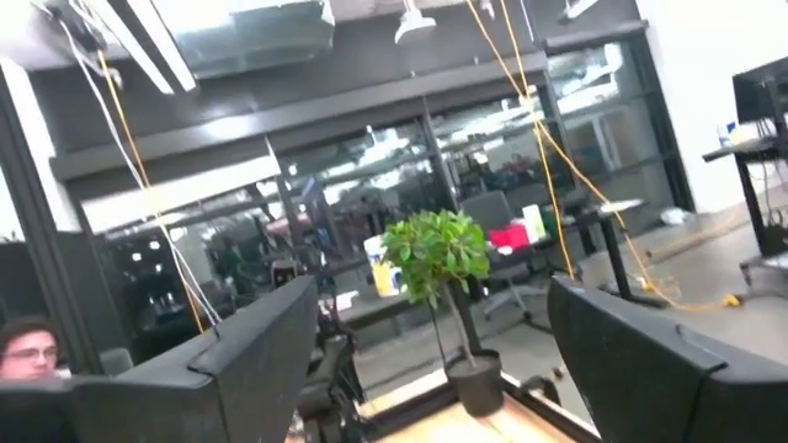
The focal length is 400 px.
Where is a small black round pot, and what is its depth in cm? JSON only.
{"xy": [474, 380], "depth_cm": 77.6}
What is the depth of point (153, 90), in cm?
322.3
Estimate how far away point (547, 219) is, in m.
2.772
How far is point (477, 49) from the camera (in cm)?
401.4
